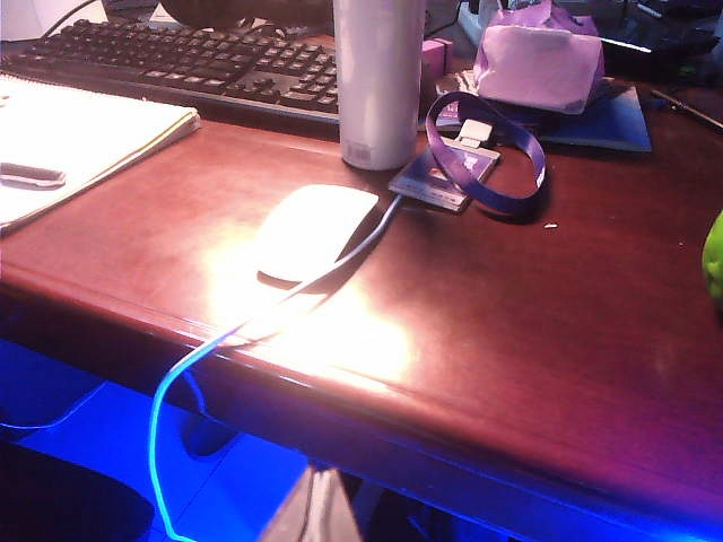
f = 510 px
(1) left or right for the white thermos bottle at pixel (377, 33)
Solution: Right.
(2) Lateral shift needed to align the end effector with the white mouse at pixel (305, 234)? No need to be exact.
Solution: Left 4 centimetres.
(3) by how far is the white thermos bottle at pixel (377, 33) above or below the gripper axis in the wrist cam image
No need to be exact.
Solution: Up 5 centimetres.
